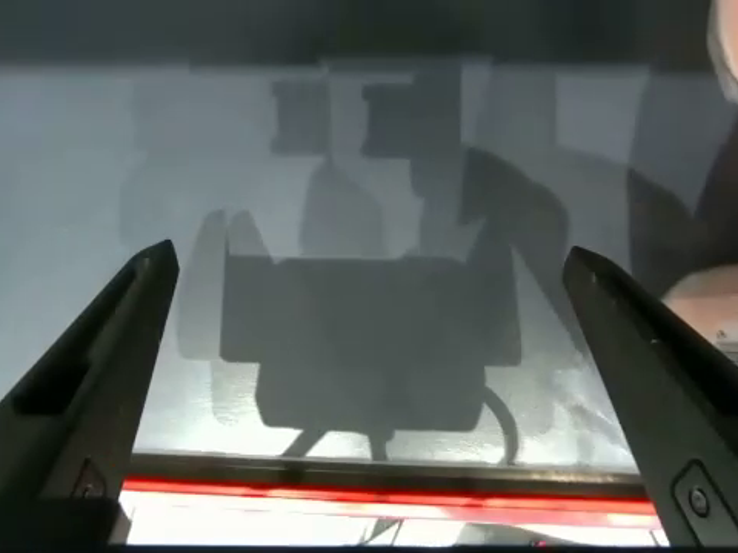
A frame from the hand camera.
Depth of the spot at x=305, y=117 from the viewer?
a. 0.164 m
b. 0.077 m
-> a
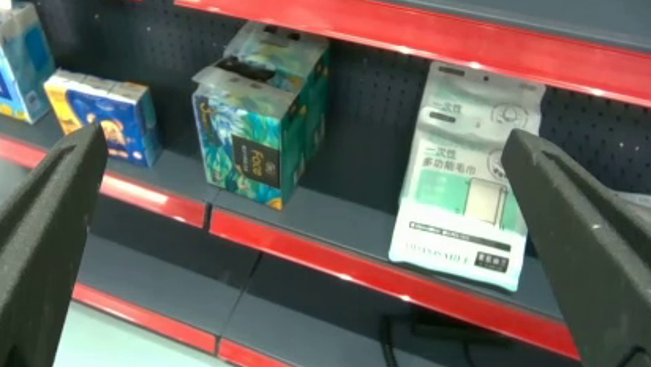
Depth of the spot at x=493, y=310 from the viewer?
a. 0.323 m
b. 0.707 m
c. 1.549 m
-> b
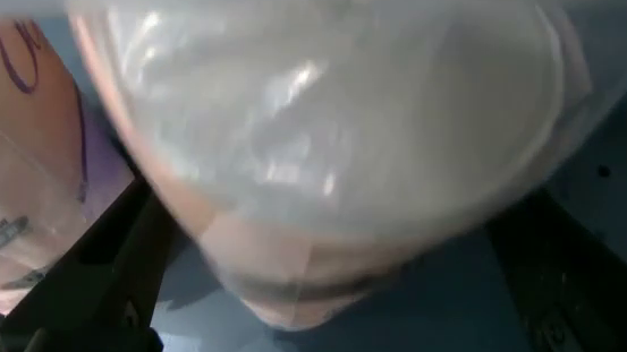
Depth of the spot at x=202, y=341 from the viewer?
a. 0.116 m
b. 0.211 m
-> b
